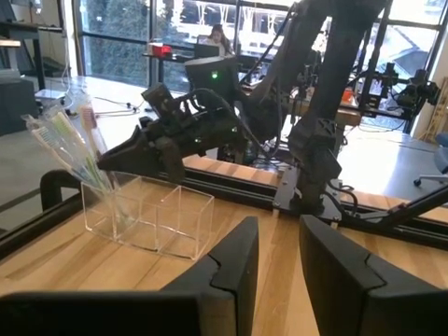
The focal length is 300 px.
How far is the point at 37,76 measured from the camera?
3.885 meters

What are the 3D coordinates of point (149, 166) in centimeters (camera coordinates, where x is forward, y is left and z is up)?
(42.9, 10.1, 0.2)

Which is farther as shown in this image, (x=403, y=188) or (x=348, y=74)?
(x=403, y=188)

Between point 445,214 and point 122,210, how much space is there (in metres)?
0.631

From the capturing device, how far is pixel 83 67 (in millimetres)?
4796

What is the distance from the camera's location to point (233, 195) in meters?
0.591

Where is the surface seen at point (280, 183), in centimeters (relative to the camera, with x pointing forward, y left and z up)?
(61.8, -11.8, -3.2)

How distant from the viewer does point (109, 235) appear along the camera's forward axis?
46.4cm

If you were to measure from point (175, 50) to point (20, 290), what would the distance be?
13.244 ft

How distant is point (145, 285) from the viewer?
1.248 feet

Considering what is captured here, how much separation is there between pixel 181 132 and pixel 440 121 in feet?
14.455

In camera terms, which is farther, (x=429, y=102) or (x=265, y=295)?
(x=429, y=102)

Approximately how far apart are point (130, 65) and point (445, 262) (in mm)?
4825

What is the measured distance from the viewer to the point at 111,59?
15.444ft

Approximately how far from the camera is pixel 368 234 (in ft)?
1.691

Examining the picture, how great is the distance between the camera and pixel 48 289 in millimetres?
366

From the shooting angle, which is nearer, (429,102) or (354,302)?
(354,302)
